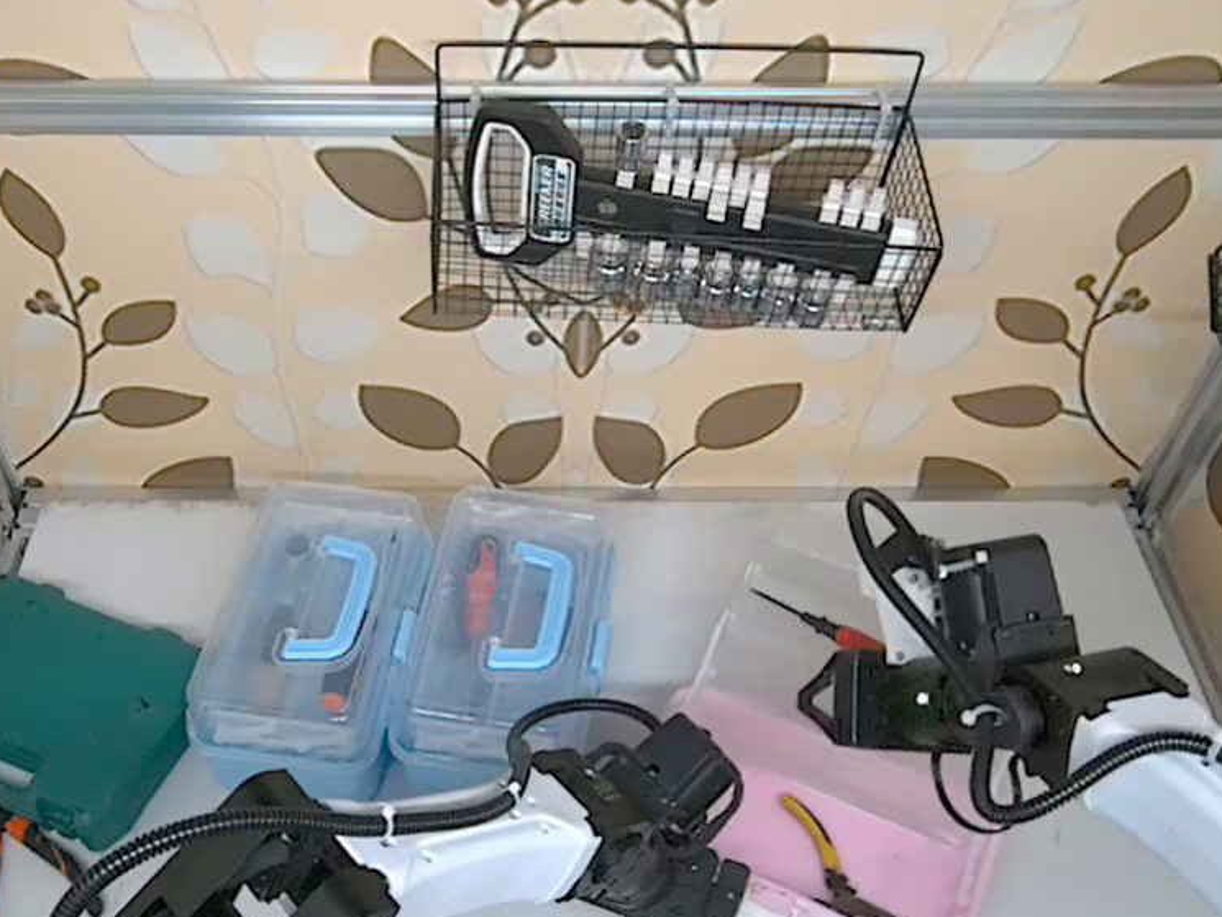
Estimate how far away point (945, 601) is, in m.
0.73
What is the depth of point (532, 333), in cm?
111.7
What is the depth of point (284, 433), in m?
1.20
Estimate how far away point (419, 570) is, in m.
1.07
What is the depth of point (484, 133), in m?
0.84
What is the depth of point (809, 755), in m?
0.96
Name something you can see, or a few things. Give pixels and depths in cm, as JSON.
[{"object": "green tool case", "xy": [72, 712], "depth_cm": 100.4}, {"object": "black socket set holder", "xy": [530, 200], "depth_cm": 88.0}, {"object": "orange screwdriver far box", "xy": [479, 586], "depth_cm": 105.5}]
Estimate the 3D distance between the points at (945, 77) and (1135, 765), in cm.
59.6
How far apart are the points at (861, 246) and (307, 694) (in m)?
0.53
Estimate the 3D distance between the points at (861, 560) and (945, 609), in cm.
7.0
